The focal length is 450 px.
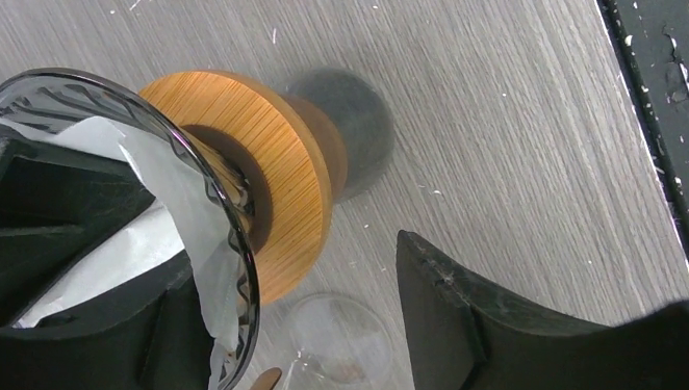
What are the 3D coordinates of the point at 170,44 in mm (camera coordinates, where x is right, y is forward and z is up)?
(-129, 322, 111)

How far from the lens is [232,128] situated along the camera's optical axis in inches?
6.33

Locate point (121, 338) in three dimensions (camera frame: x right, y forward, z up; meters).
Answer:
(-0.033, 0.064, -0.021)

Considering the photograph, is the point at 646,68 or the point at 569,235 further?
the point at 569,235

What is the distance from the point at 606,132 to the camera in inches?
10.10

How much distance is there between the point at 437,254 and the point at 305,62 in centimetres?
21.2

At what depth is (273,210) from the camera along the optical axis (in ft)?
0.546

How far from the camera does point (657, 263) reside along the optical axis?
27.1cm

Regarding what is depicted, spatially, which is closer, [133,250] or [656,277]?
[133,250]

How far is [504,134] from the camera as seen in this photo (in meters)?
0.273

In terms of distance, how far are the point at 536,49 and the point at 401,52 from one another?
2.99 inches

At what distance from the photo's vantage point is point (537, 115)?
265 millimetres

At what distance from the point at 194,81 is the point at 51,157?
0.200 ft

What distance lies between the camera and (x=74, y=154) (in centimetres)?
12.3

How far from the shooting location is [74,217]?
133 mm

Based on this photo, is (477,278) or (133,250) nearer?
(477,278)

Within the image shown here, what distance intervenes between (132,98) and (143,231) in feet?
0.223

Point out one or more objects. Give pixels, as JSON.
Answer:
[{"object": "glass dripper", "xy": [277, 181]}, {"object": "white coffee filter", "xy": [173, 212]}]
